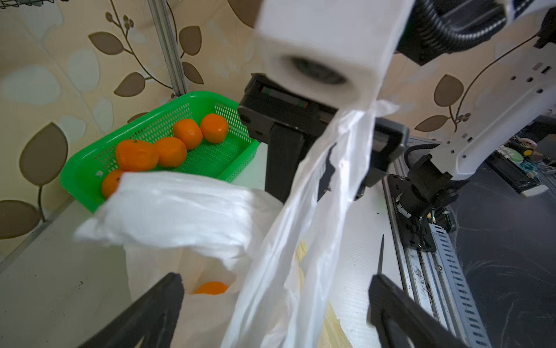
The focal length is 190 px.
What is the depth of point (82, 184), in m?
0.36
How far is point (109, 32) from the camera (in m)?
0.46
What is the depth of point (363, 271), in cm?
38.3
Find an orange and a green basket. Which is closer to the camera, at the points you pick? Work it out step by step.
Orange: at (170, 146), depth ≈ 45.8 cm
Green basket: at (219, 161), depth ≈ 52.0 cm
Compare the depths: 45.8 < 52.0
Closer to the camera: orange
